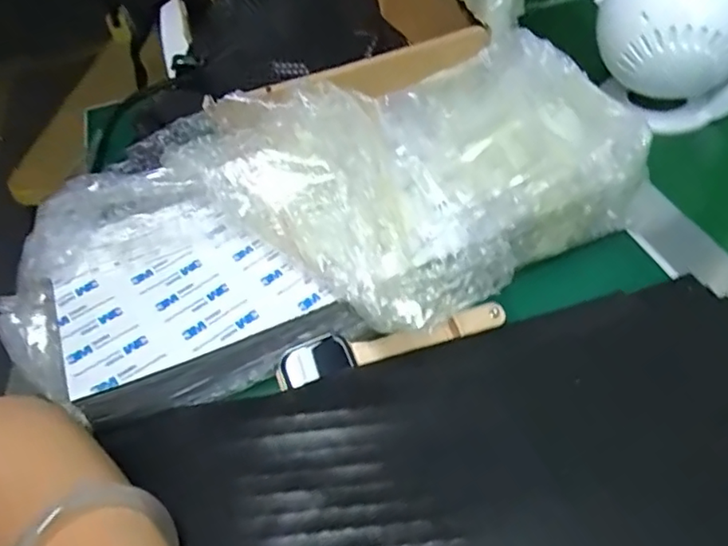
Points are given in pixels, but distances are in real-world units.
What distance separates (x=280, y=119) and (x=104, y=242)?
4.99 inches

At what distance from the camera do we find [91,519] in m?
0.23

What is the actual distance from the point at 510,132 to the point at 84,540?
30.1 centimetres

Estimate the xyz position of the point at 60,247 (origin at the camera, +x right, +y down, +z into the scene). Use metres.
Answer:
(-0.173, -0.015, 0.340)

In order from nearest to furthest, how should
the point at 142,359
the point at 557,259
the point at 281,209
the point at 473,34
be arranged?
the point at 142,359 < the point at 281,209 < the point at 557,259 < the point at 473,34

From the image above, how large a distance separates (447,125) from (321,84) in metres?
0.08

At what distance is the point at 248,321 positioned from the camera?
12.42 inches

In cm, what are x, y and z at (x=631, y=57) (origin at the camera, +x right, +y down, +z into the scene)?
(18.9, -15.2, 42.0)

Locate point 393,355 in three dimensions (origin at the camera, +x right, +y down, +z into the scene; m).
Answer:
(0.016, 0.045, 0.322)

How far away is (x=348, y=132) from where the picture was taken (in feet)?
1.17

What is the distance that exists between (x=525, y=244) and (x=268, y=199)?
148mm

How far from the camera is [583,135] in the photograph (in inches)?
13.37

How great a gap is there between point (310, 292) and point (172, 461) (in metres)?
0.11

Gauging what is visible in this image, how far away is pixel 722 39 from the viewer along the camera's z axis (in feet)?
1.28

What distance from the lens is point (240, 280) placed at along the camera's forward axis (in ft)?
1.10

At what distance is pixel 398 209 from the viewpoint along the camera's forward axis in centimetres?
34.6

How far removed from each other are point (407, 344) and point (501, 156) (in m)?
0.13

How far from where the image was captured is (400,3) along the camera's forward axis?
56.1 cm

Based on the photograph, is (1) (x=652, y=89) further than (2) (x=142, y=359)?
Yes

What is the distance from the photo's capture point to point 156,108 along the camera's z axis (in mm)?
379

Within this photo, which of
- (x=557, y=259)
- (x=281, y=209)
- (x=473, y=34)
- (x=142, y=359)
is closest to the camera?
(x=142, y=359)

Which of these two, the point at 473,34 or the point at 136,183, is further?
the point at 473,34

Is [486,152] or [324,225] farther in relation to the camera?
[486,152]
